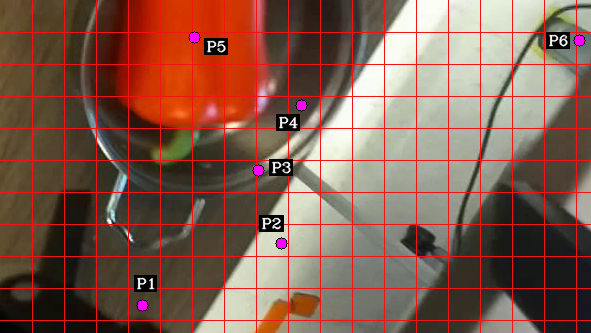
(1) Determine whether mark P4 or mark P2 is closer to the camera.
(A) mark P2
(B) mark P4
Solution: (B) mark P4
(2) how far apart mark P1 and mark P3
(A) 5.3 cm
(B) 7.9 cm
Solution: (B) 7.9 cm
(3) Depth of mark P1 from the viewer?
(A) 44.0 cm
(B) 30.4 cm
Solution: (B) 30.4 cm
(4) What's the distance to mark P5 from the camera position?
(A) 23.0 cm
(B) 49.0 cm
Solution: (A) 23.0 cm
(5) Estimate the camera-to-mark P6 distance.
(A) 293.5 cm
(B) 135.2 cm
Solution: (B) 135.2 cm
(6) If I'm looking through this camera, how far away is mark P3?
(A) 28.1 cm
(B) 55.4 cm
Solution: (A) 28.1 cm
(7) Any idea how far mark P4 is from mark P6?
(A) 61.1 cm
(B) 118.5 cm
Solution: (B) 118.5 cm
